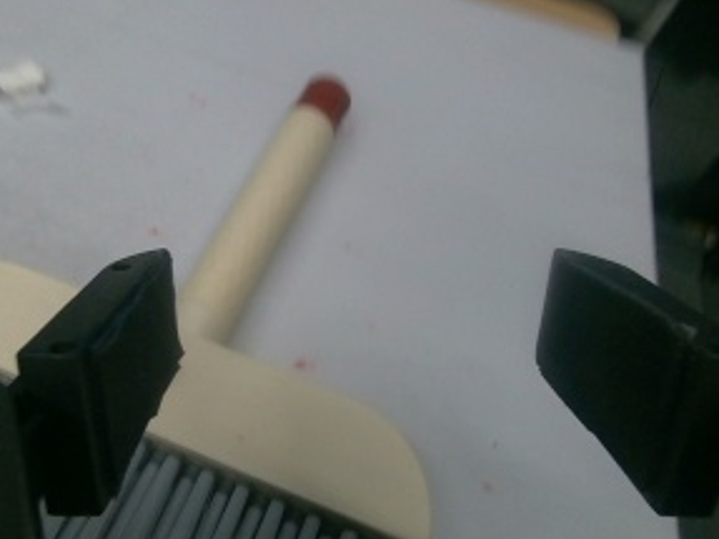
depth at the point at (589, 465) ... 18.2 cm
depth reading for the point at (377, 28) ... 31.5 cm
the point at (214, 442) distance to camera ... 13.7 cm
